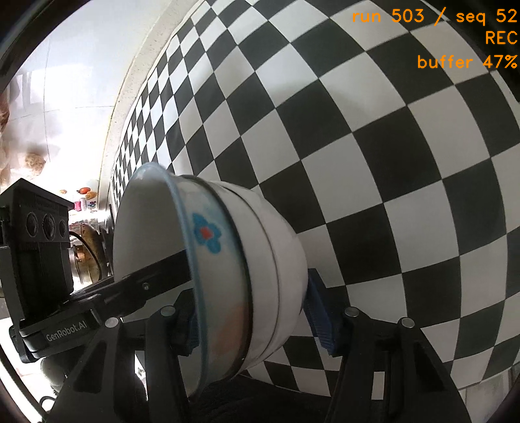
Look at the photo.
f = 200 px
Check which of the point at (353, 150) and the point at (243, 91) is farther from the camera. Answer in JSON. {"value": "point at (243, 91)"}
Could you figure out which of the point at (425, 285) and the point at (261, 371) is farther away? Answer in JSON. {"value": "point at (261, 371)"}
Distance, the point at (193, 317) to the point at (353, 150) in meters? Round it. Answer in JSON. {"value_m": 0.11}
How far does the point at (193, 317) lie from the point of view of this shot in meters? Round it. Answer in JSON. {"value_m": 0.08}
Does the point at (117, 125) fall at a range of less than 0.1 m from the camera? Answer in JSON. {"value": false}
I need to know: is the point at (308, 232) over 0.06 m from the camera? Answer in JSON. {"value": true}
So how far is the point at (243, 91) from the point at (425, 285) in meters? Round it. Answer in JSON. {"value_m": 0.18}
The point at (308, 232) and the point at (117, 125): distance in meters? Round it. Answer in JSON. {"value_m": 0.51}
